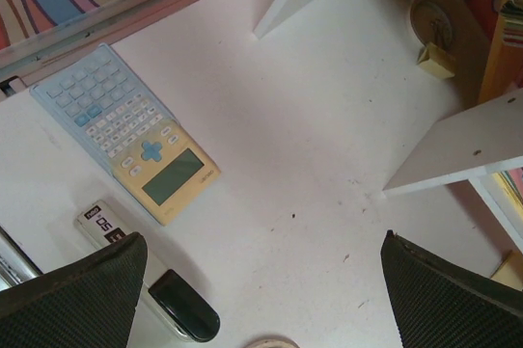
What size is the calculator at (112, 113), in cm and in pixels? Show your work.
Physical size ~ 15.9 cm
Endpoints: (68, 67), (192, 199)
Apparent size = sqrt((192 - 68)**2 + (199 - 67)**2) = 181 px
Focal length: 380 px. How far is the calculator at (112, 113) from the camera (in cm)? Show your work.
Distance = focal length * physical size / apparent size = 380 * 15.9 / 181 = 33.4 cm
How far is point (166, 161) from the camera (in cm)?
35.2
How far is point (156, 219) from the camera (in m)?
0.344
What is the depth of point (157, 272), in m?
0.300
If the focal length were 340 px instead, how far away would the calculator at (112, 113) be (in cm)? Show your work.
Distance = focal length * physical size / apparent size = 340 * 15.9 / 181 = 29.9 cm
